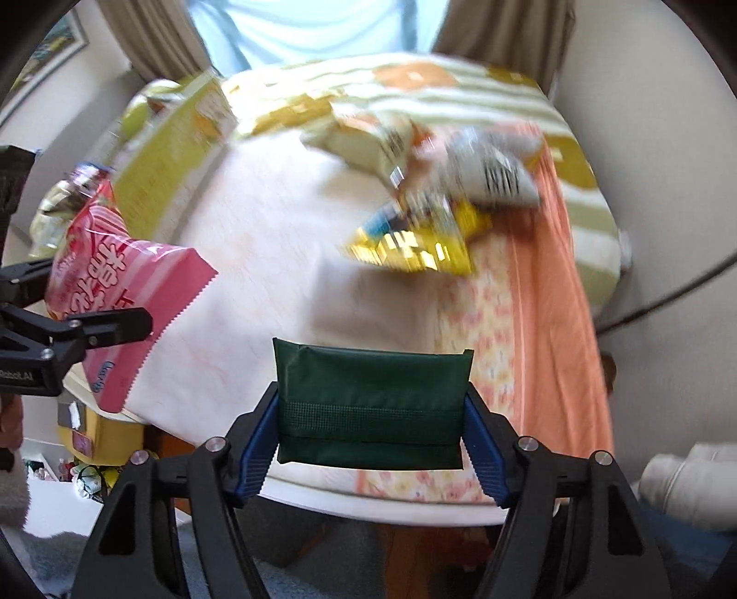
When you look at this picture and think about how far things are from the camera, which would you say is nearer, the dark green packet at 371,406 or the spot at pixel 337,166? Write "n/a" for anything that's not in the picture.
The dark green packet at 371,406
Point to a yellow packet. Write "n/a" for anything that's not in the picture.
415,244
